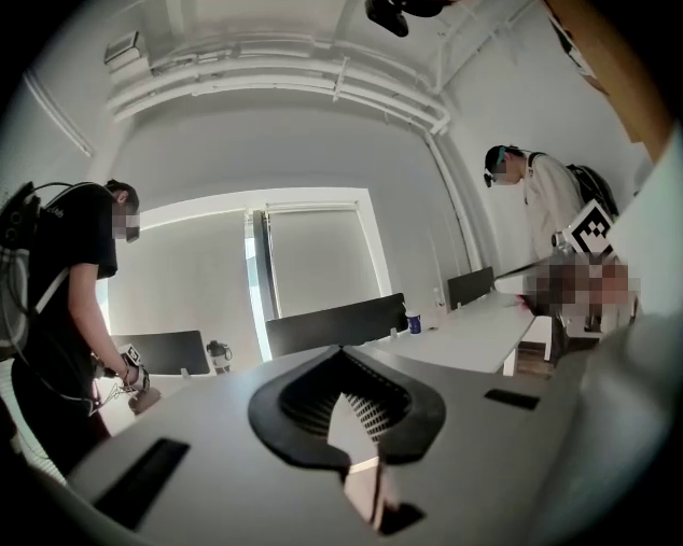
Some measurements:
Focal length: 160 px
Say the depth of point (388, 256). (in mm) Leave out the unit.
1068
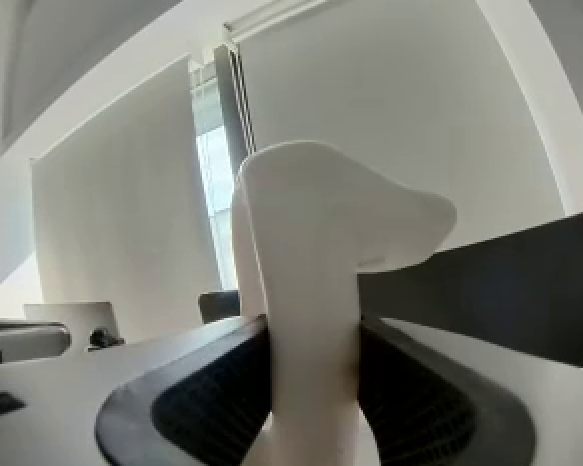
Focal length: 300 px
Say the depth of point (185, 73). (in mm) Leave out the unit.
861
